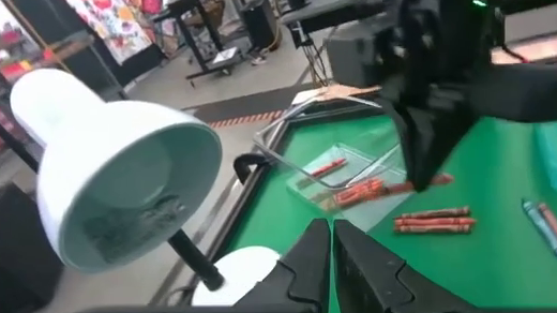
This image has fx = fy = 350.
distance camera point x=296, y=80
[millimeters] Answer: 3261
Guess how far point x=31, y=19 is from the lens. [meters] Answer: 4.098
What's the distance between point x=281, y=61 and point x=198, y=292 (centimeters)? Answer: 363.4
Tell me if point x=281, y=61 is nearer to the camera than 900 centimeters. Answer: Yes.
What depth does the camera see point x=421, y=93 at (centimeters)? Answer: 24.2
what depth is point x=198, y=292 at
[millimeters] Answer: 429
